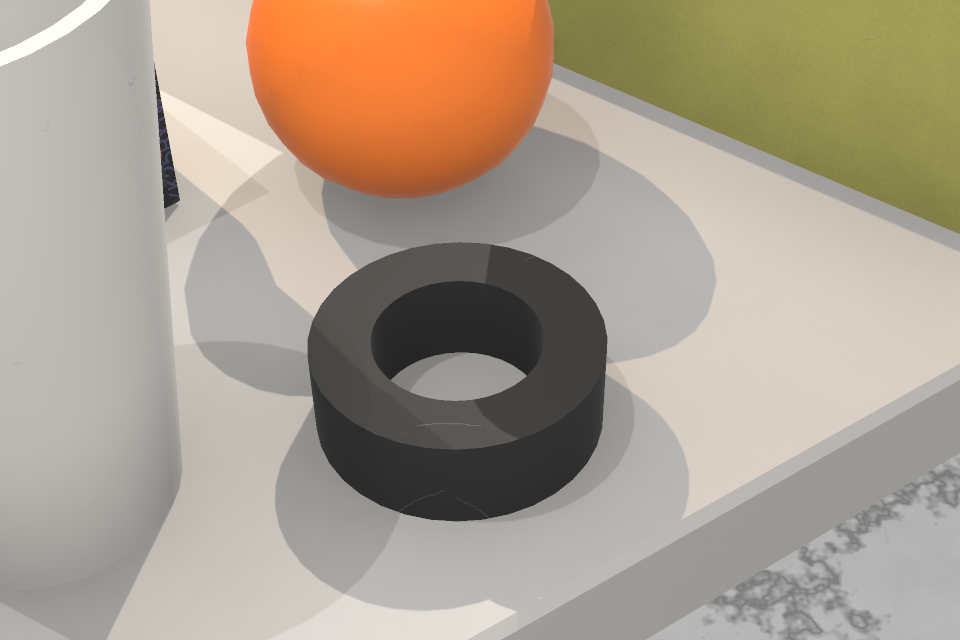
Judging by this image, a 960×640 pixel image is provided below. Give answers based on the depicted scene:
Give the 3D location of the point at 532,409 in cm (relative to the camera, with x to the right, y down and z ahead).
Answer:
(0.9, 1.6, 26.6)

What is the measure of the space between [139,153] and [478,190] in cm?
13.2

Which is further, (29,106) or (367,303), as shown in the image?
(367,303)

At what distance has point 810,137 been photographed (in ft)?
1.118

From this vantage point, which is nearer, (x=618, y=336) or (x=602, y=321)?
(x=602, y=321)

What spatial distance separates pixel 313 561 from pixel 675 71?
154 mm

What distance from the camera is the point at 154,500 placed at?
26.6cm

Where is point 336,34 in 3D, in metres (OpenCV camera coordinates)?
(-0.028, -0.056, 0.299)

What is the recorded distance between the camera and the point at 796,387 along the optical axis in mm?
296

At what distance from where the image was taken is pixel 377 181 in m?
0.317

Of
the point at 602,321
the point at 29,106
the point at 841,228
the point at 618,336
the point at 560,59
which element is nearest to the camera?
the point at 29,106

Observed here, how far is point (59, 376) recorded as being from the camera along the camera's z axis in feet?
0.747

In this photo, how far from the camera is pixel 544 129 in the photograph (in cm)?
35.9

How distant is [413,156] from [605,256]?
0.048 metres

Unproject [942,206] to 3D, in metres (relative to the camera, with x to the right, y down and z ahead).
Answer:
(0.100, -0.024, 0.328)

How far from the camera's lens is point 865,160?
334 millimetres

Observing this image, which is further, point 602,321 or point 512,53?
point 512,53

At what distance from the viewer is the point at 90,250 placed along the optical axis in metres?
0.217

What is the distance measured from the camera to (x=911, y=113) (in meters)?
0.320

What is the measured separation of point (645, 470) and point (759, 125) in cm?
10.5

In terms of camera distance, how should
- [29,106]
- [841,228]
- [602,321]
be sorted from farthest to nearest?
1. [841,228]
2. [602,321]
3. [29,106]

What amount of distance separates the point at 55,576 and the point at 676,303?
13.4cm

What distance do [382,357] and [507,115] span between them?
0.195 ft
